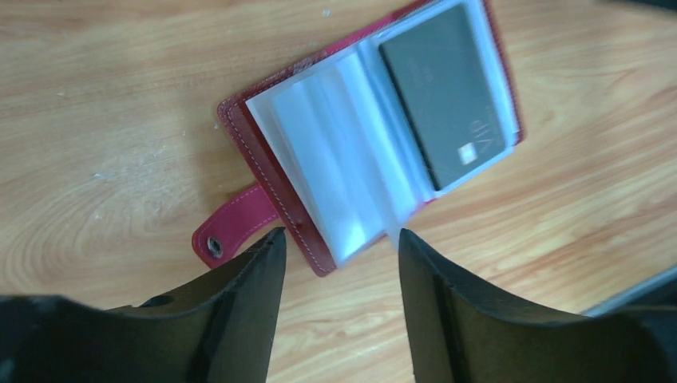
Looking down from my wrist, is the card holder at <319, 159> off to my left? Return a boolean.
True

Tell me how far into the scene the card holder at <319, 159> sits, measured from the camera. Measure in cm. Tell me briefly.
It's 16.9 cm away.

